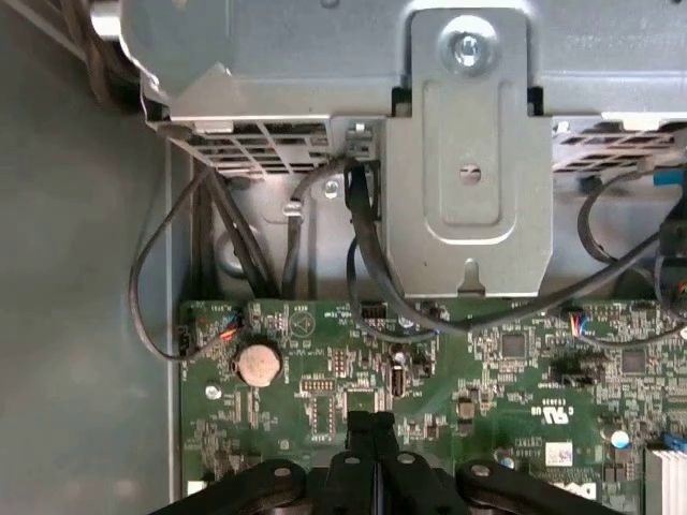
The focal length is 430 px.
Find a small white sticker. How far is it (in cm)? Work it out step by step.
Position in the image: (559, 451)
Endpoints: (545, 454), (572, 454)
Size in the image = 572 - 545 = 27 px
Real size ≈ 1.3 cm
Depth = focal length × real size / size in the image = 430 × 1.3 / 27 = 20.7 cm
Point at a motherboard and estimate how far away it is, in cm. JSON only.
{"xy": [521, 396], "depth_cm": 20.5}
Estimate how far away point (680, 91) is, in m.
0.12
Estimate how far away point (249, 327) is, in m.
0.21
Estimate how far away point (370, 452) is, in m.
0.12
